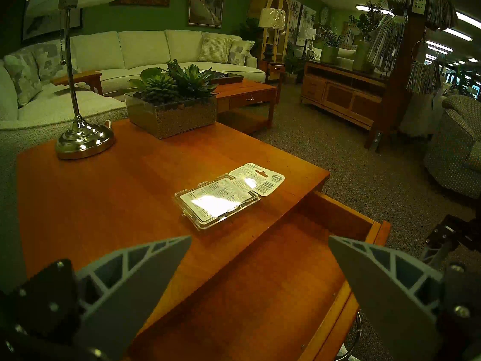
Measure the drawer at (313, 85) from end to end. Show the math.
True size ≈ 32.1 cm
Edges: (310, 98), (316, 77)
Apparent size = √((316 − 310)² + (98 − 77)²) = 22 px
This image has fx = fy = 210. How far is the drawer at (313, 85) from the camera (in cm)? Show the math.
Depth = focal length × true size ÷ apparent size = 210 × 32.1 ÷ 22 = 306.4 cm
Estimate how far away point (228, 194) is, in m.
0.333
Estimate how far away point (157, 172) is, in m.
0.411
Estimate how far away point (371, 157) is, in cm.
204.2
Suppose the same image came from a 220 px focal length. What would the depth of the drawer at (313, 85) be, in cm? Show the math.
Depth = focal length × true size ÷ apparent size = 220 × 32.1 ÷ 22 = 321.0 cm
